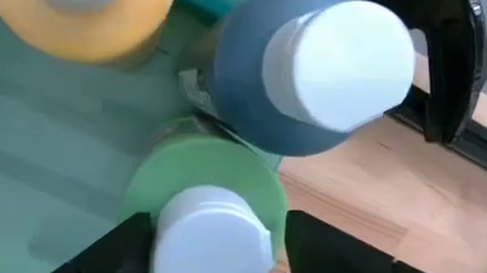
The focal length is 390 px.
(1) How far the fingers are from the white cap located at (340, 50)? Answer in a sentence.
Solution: Measured from the fingertips, the white cap located at (340, 50) is 5.7 centimetres away.
